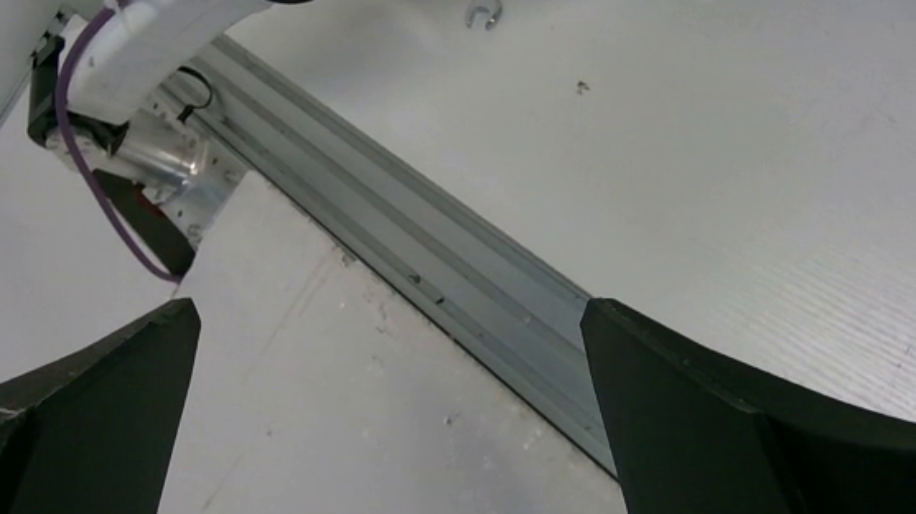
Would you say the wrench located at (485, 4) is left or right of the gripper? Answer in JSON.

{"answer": "right"}

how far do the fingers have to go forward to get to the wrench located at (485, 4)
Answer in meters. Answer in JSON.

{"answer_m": 0.377}

